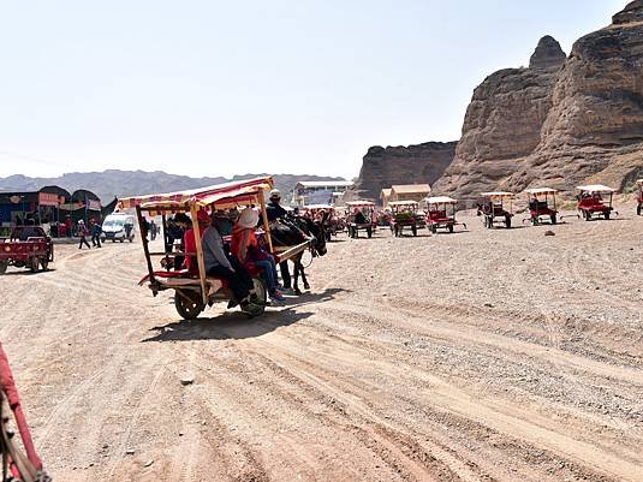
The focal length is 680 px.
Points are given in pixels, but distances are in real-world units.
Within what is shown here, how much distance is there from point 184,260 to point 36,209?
38.3 metres

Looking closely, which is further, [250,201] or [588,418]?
[250,201]

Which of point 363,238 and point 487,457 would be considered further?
point 363,238

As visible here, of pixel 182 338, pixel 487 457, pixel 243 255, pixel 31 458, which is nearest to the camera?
pixel 31 458

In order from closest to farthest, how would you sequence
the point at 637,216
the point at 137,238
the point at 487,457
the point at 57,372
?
the point at 487,457 < the point at 57,372 < the point at 637,216 < the point at 137,238

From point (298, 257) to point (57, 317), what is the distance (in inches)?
187

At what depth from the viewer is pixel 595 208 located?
3577 cm

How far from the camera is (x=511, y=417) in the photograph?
5436 mm

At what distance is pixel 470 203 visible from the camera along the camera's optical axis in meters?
78.4

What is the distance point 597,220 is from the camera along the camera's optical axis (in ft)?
116

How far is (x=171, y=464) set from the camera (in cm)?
479

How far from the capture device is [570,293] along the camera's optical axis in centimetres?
1139

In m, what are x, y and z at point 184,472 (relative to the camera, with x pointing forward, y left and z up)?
(4.63, 0.93, -1.58)

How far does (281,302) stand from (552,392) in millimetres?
7172

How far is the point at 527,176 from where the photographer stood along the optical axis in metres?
70.6

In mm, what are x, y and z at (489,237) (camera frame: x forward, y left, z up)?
(29526, -7353, 157)

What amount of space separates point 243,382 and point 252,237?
530cm

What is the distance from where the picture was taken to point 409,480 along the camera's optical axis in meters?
4.36

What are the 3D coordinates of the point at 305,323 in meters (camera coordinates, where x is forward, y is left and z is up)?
(10.02, 0.23, -1.23)

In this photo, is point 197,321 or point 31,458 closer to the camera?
point 31,458

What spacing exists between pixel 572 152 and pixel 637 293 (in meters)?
60.8

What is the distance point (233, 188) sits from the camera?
38.5ft

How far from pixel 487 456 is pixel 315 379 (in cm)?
248
